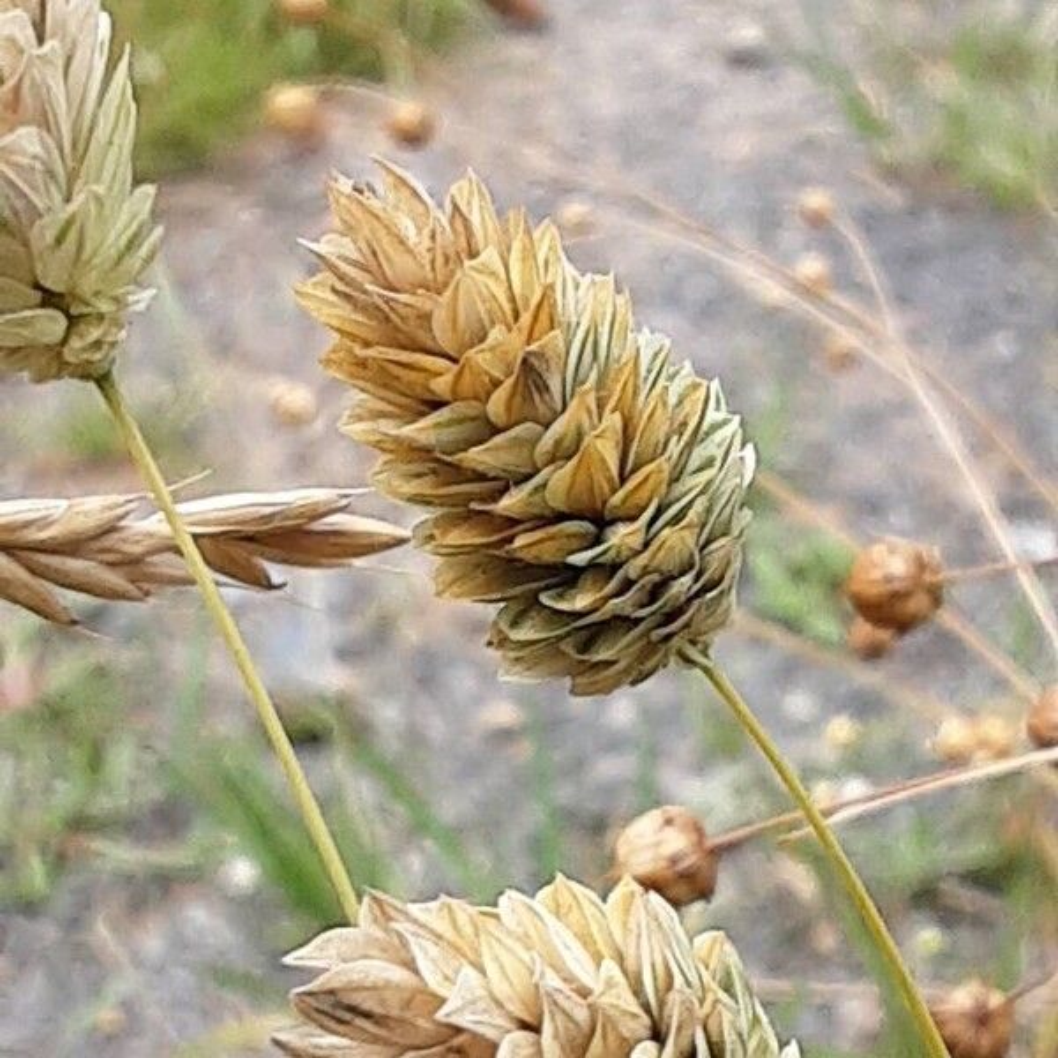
Input: What is the true 3D distance from the brown seed capsule at x=669, y=854 to the pale straw-colored husk at x=533, y=434 (millimeters)? Just the number.
Output: 72
Input: Does the grass stalk at x=233, y=649 sit beyond the 100 mm mark from the camera? Yes or no?
Output: Yes
Input: What depth does the camera see the pale straw-colored husk at x=533, y=434 at (millimeters)? Just the number.
Output: 167
Input: Tell me the distance between the surface at x=660, y=831 and the grass stalk at x=233, y=649. Report lengths in millimeters. Just the number.
Output: 60
Input: please estimate depth for the surface at x=512, y=279
Report lengths in millimeters. Just the number.
Output: 165
